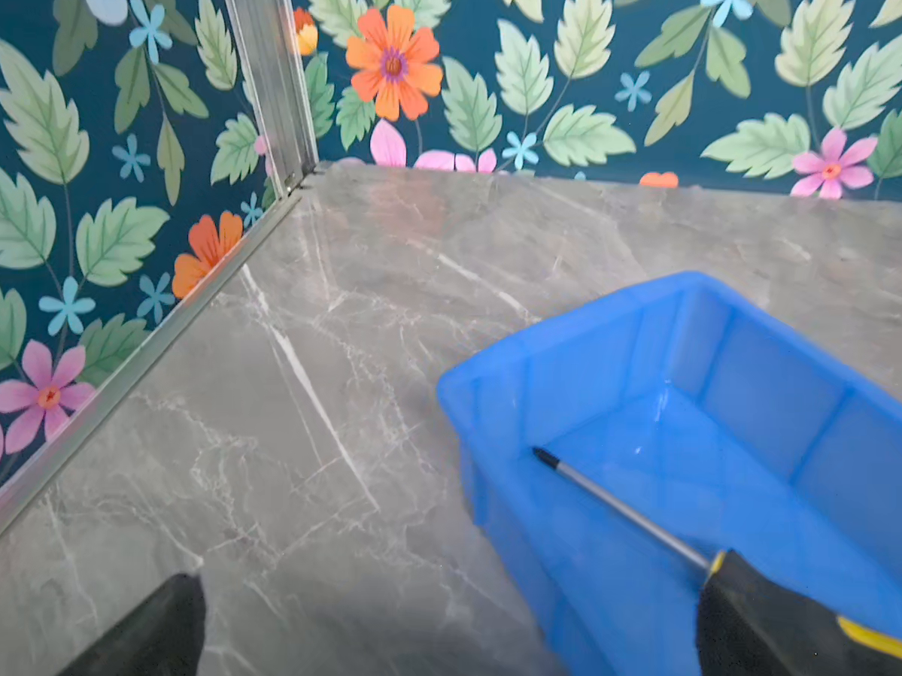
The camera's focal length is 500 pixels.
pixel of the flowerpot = not found
